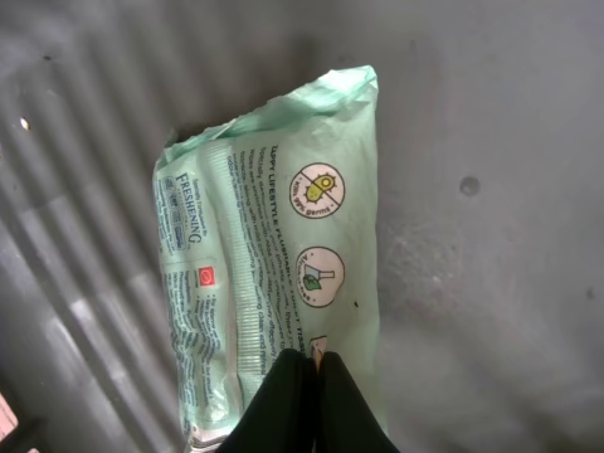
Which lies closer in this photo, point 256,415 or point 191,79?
point 256,415

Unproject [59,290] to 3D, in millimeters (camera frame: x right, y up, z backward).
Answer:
(-92, -24, -156)

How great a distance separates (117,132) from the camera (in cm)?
14.4

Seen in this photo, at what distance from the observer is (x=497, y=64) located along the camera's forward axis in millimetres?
134

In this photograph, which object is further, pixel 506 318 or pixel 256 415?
pixel 506 318

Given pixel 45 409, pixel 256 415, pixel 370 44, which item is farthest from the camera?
pixel 45 409

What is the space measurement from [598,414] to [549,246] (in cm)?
7.3

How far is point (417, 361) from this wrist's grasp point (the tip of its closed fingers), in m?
0.08

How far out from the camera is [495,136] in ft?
0.46

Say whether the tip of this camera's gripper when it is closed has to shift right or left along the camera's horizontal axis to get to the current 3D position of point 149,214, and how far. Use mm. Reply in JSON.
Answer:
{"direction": "left", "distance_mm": 56}

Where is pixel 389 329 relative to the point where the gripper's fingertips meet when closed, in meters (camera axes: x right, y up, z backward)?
(0.033, -0.005, -0.060)

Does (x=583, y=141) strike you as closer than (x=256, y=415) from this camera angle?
No

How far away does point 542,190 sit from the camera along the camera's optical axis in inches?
5.60

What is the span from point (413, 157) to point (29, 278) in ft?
0.49

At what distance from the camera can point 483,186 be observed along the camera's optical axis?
143 millimetres

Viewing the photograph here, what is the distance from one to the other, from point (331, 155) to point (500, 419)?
5.16 inches

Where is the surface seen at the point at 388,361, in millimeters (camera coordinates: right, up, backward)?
(33, -52, -158)

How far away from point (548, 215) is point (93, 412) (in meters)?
0.19

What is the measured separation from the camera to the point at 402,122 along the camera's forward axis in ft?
0.46

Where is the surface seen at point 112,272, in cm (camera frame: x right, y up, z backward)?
(-7.1, -1.7, -15.4)

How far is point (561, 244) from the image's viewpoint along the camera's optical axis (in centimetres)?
14.6

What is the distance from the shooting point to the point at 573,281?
0.486ft

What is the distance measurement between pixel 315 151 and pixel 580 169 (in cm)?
10.0

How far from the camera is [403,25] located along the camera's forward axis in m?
0.13

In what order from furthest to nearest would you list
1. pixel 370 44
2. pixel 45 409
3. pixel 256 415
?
pixel 45 409 > pixel 370 44 > pixel 256 415

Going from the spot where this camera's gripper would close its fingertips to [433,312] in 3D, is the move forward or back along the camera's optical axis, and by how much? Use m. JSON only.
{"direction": "forward", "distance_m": 0.058}

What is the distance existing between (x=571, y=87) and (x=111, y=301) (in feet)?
0.59
